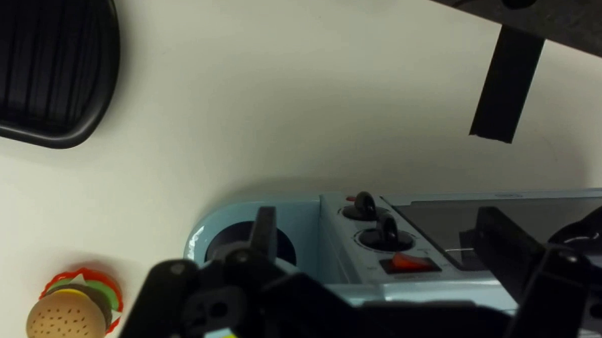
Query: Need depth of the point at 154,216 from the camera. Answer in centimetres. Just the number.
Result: 37.9
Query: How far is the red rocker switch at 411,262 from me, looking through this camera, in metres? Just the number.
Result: 0.215
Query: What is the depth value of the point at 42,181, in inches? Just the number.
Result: 14.2
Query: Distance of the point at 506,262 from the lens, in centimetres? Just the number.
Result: 13.5
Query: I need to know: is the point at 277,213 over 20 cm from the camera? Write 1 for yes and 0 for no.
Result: 1
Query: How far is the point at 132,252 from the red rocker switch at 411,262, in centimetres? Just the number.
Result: 29.6
